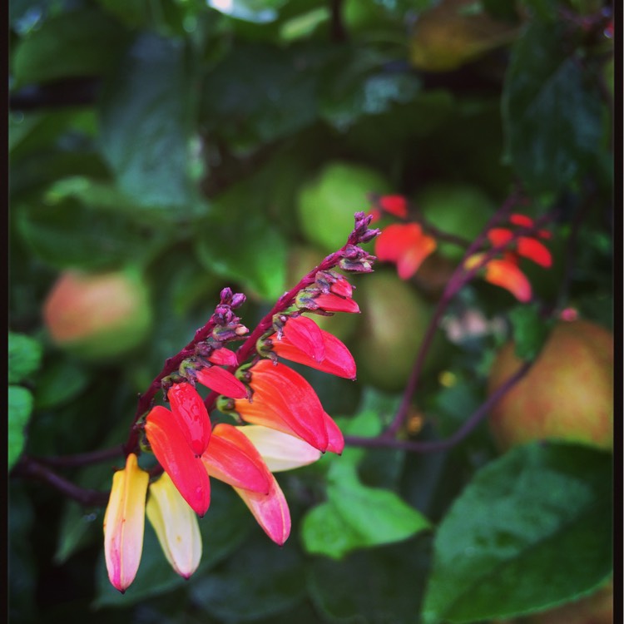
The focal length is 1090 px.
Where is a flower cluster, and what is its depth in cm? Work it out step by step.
Location: (254, 409)
Endpoints: (114, 586), (377, 233)
Span in pixels = √((377 − 114)² + (586 − 233)²) = 440 px
True span ≈ 7.8 cm
Depth = focal length × true span ÷ span in pixels = 1090 × 7.8 ÷ 440 = 19.3 cm
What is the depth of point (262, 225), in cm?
28.1
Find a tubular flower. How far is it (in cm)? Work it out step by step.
Location: (126, 523)
Endpoints: (119, 590), (132, 453)
Span in pixels = √((132 − 119)² + (590 − 453)²) = 138 px
True span ≈ 2.4 cm
Depth = focal length × true span ÷ span in pixels = 1090 × 2.4 ÷ 138 = 19.0 cm
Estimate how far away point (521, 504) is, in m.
0.260
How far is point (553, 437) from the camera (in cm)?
25.7
